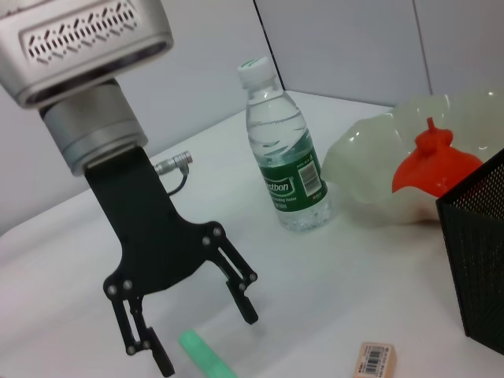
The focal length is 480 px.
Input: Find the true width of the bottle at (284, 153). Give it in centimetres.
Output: 5.9
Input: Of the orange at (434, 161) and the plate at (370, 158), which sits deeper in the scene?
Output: plate
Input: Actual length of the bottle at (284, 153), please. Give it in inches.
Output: 7.0
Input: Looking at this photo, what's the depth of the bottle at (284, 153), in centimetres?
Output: 45.2
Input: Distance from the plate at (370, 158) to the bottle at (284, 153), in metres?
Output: 0.128
